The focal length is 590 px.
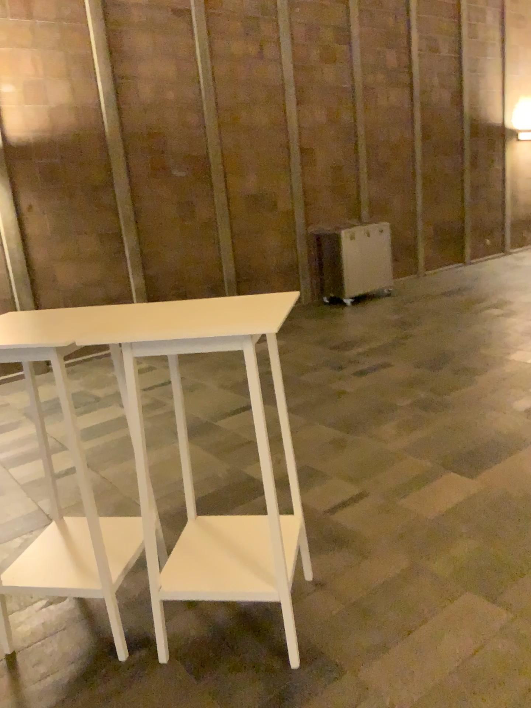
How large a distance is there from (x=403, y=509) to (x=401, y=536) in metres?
0.24

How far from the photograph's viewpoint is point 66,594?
2.18 meters

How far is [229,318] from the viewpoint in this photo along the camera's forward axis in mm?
1850

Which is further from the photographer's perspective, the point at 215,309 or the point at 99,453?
the point at 99,453

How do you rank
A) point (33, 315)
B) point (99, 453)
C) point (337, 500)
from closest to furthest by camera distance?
point (33, 315) < point (337, 500) < point (99, 453)

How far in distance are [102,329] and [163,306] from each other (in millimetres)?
304

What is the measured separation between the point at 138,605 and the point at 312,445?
1659 mm

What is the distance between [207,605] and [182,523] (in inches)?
21.3

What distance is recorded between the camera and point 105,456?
3713 millimetres

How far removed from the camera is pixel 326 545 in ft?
8.62

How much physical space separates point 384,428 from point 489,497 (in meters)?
1.02

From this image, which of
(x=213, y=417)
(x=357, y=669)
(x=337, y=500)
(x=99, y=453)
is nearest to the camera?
(x=357, y=669)

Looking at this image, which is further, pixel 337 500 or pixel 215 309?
pixel 337 500

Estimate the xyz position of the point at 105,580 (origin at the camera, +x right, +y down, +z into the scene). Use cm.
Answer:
(-55, 79, 203)

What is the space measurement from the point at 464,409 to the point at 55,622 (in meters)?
2.82

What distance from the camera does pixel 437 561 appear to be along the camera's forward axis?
2439mm

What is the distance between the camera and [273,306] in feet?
6.25

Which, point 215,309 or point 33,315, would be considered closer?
point 215,309

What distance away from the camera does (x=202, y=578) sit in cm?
200

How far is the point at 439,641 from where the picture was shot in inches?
79.4

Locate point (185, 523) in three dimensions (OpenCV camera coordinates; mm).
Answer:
(-369, 775, 2686)

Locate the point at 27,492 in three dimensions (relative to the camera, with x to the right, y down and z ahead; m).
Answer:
(-1.35, 0.80, 3.35)

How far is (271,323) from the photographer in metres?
1.83
